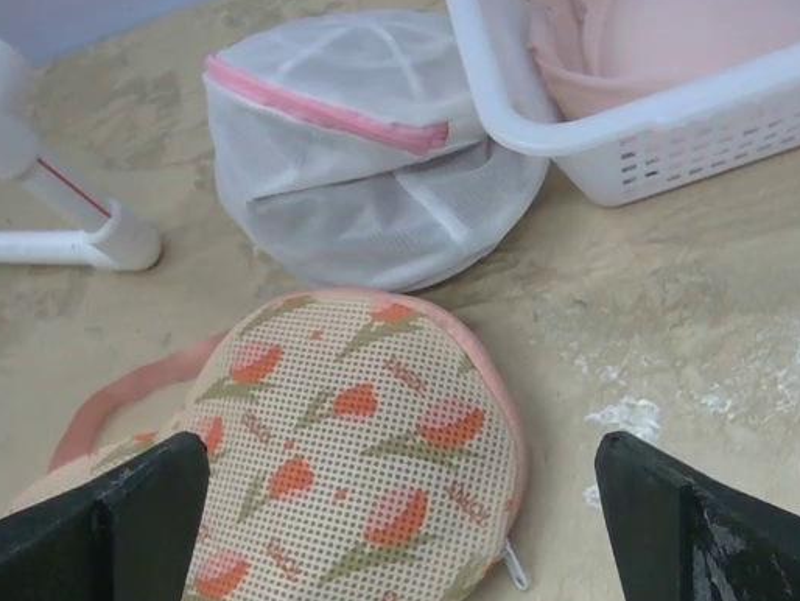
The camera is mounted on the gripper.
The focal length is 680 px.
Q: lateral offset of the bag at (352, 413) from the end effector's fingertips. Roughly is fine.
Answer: 2 centimetres left.
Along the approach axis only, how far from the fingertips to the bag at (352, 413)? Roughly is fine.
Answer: 10 centimetres.
